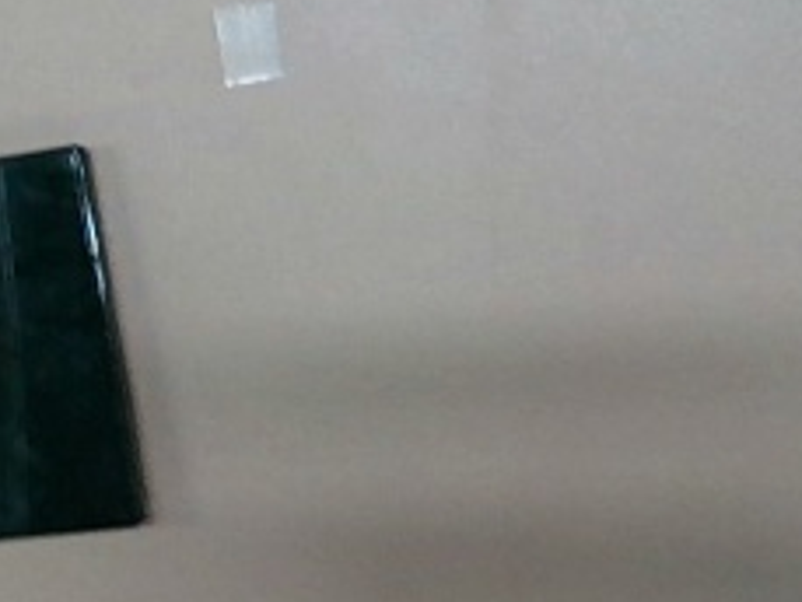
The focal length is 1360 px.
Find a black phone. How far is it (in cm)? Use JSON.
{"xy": [15, 229], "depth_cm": 54.5}
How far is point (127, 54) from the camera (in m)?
0.536
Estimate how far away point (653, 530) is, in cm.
53.3
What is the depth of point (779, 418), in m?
0.520
